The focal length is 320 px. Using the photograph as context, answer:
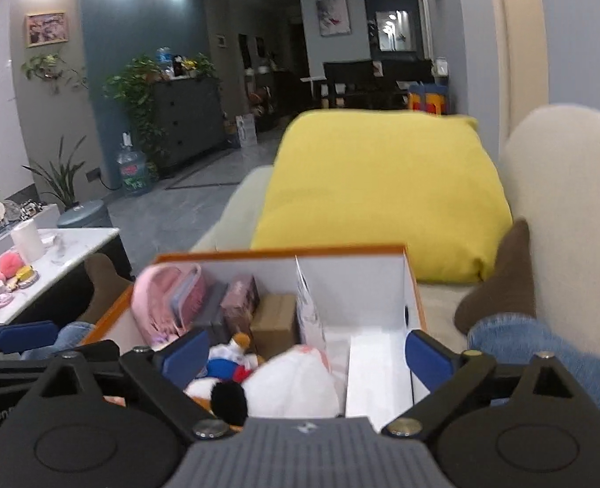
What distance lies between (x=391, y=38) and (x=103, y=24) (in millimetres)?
3726

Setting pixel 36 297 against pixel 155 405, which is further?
pixel 36 297

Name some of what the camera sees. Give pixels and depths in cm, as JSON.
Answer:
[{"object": "duck plush", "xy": [226, 363], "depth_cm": 28.6}, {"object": "white plush", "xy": [292, 385], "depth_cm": 24.1}]

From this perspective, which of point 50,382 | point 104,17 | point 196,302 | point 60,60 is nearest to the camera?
point 50,382

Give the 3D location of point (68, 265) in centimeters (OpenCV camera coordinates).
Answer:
(-59.8, 5.1, 70.0)

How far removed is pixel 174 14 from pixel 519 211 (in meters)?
4.075

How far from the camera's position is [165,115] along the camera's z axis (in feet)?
9.358

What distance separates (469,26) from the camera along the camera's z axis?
1.382 meters

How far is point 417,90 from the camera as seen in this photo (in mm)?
2107

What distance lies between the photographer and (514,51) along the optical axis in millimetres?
1358

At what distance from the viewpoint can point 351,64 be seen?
93.94 inches

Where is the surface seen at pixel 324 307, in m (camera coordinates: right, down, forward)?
(0.029, 0.074, 0.381)

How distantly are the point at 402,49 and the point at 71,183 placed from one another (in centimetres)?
441.6

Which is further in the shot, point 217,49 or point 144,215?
point 217,49

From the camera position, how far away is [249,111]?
4721mm

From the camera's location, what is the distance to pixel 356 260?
13.57 inches

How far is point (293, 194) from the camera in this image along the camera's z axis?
540 millimetres

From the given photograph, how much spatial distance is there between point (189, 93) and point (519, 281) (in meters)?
3.595
